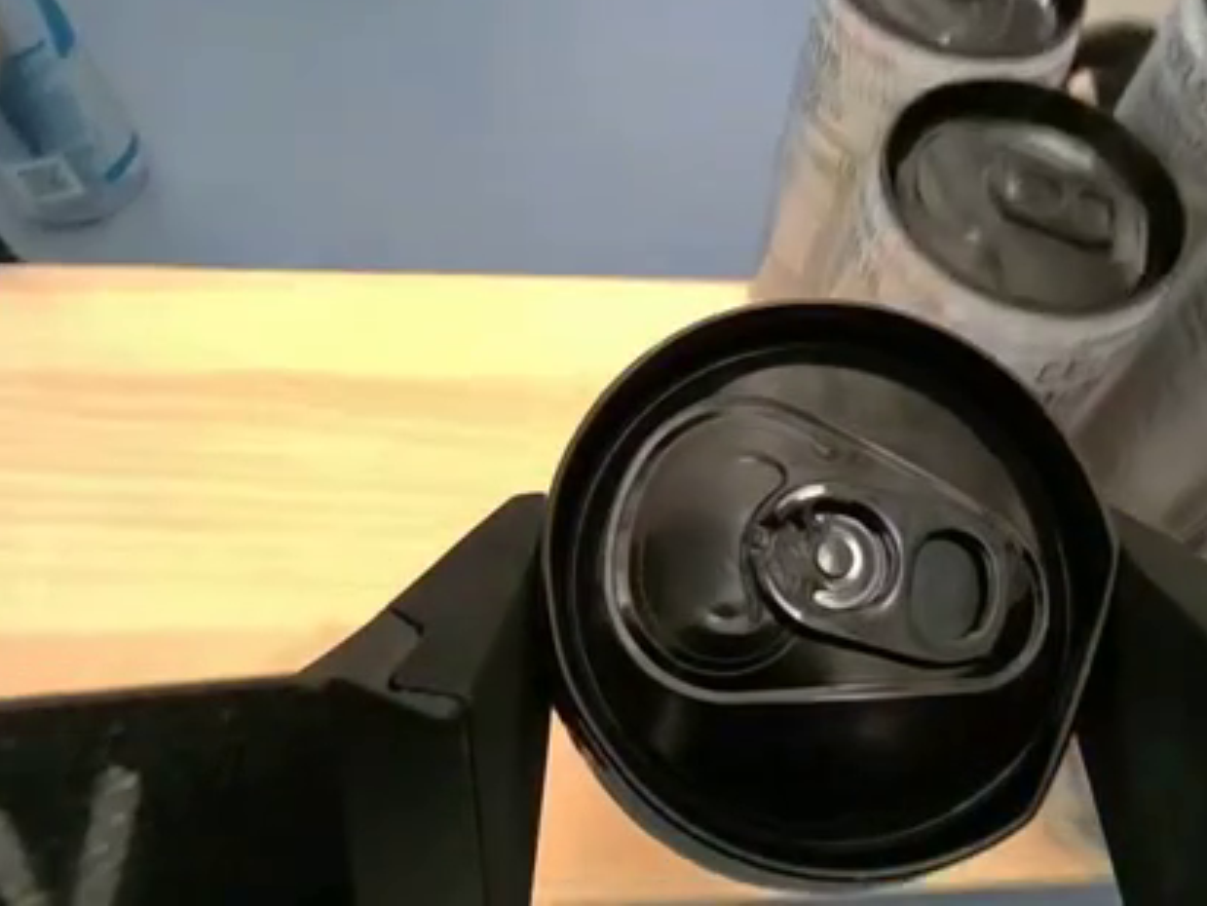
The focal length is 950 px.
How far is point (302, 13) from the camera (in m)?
0.453
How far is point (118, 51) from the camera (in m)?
0.427
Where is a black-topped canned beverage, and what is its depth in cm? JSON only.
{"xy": [1012, 232], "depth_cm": 16.1}
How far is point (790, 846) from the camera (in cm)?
8.6
